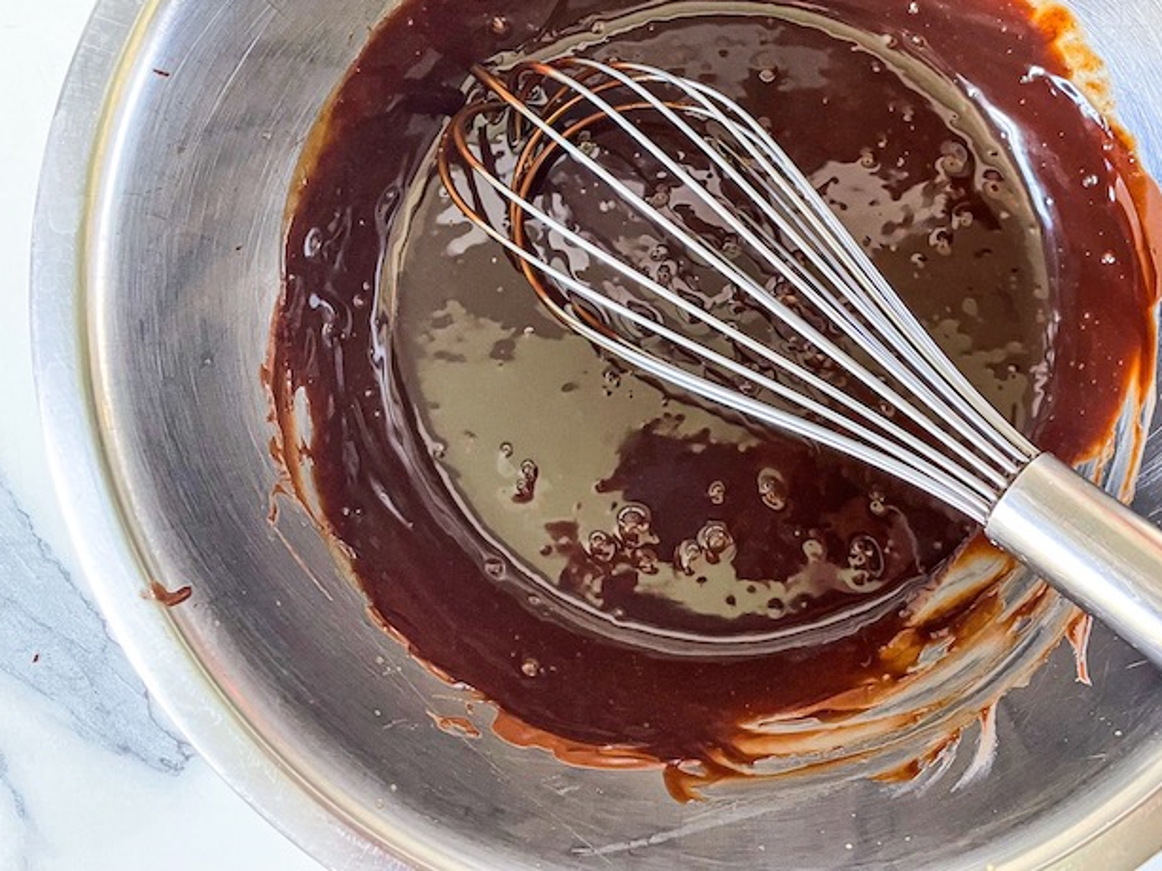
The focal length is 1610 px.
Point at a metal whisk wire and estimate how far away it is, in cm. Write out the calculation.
Location: (778, 247)
Edge pixels: (477, 76), (1011, 479)
Apparent span = sqrt((1011 - 477)^2 + (479 - 76)^2) = 669 px
Actual span: about 13.5 cm
Distance = focal length * actual span / apparent span = 1610 * 13.5 / 669 = 32.5 cm
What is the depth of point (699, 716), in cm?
33.1
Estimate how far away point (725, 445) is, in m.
0.34
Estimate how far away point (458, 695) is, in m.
0.32
